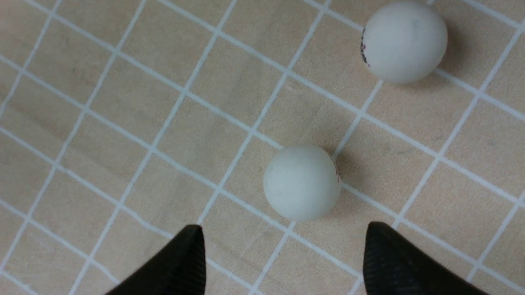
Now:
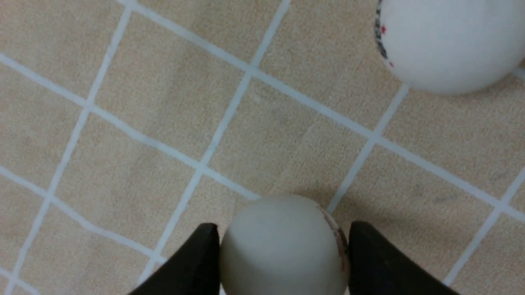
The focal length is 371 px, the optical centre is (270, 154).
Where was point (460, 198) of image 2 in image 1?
[414, 151]
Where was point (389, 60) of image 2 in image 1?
[367, 63]
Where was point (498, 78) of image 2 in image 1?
[425, 71]
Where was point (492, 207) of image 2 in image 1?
[433, 157]
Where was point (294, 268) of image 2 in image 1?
[314, 169]
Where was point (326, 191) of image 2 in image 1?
[330, 146]
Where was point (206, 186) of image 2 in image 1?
[254, 143]
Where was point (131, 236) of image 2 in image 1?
[204, 175]
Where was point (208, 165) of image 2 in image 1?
[257, 130]
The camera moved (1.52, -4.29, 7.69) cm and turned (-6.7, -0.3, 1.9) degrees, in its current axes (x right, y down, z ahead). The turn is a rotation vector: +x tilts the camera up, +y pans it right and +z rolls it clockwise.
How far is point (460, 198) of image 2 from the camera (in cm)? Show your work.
In image 1: (414, 151)
Lens distortion: small
With the camera's turn undone = (414, 151) rotated by (6.7, 0.3, -1.9) degrees = (417, 102)
Shift in y = 102 − 198 = -96 px
Pixels from centre = 102 − 154 = -52 px
Depth = (focal length × move down − pixels from centre × move ahead) / shift = (371 × (-4.29) − (-52) × 7.69) / (-96) = (-1591.59 − (-399.88)) / (-96) = -1191.71 / (-96) = 12.4 cm
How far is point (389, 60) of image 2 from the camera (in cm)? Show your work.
In image 1: (367, 63)
Lens distortion: small
With the camera's turn undone = (367, 63) rotated by (6.7, 0.3, -1.9) degrees = (369, 12)
Shift in y = 12 − 60 = -48 px
Pixels from centre = 12 − 154 = -142 px
Depth = (focal length × move down − pixels from centre × move ahead) / shift = (371 × (-4.29) − (-142) × 7.69) / (-48) = (-1591.59 − (-1091.98)) / (-48) = -499.61 / (-48) = 10.4 cm
